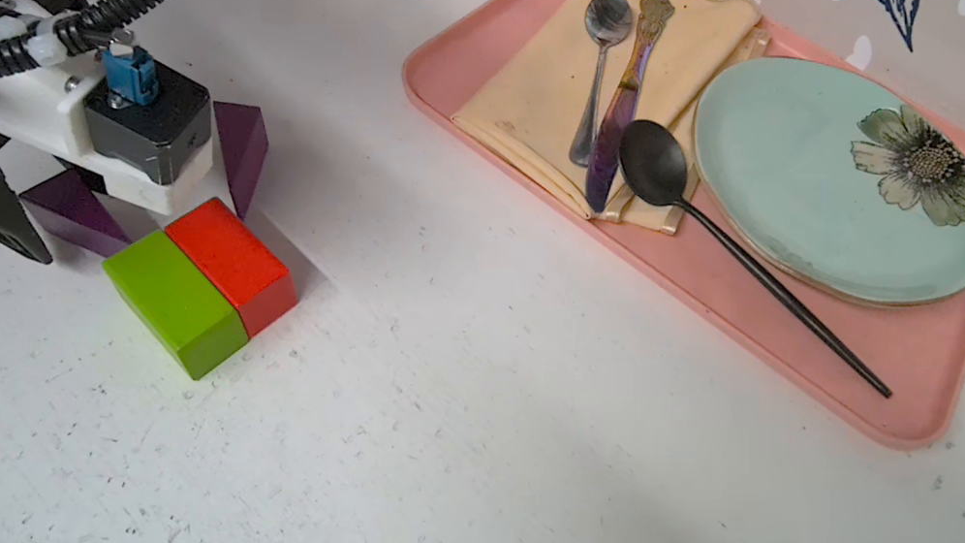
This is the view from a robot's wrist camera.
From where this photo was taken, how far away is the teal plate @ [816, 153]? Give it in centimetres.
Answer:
45.0
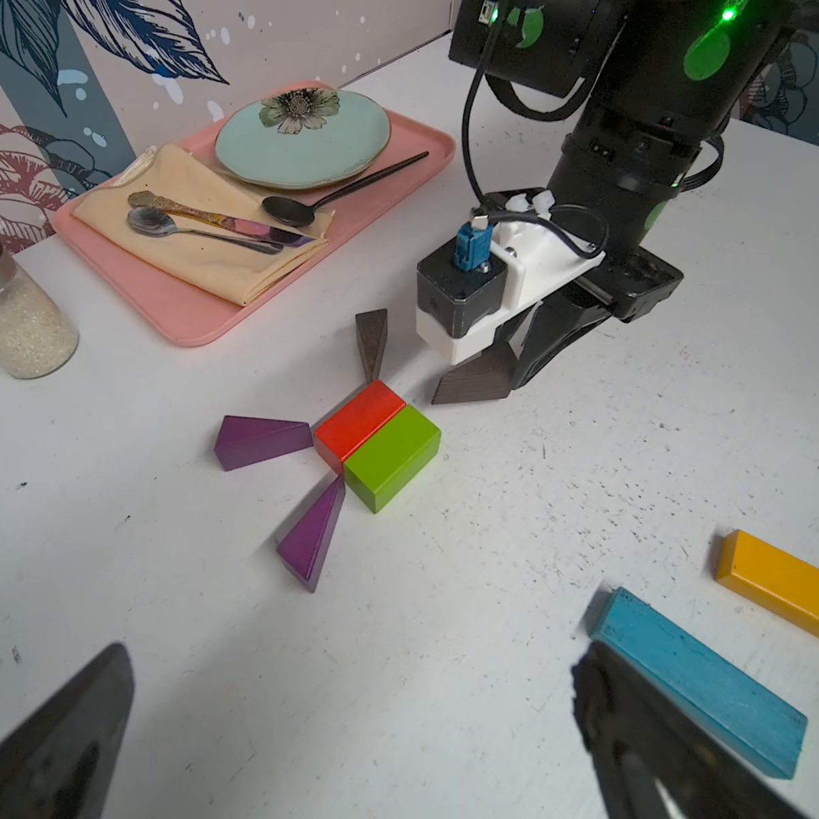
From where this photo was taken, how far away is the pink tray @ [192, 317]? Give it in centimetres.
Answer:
40.3
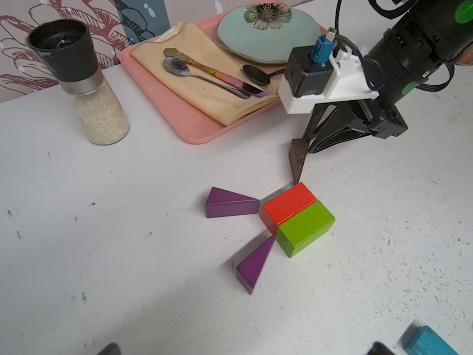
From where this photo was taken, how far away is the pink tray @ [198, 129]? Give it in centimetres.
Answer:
38.2
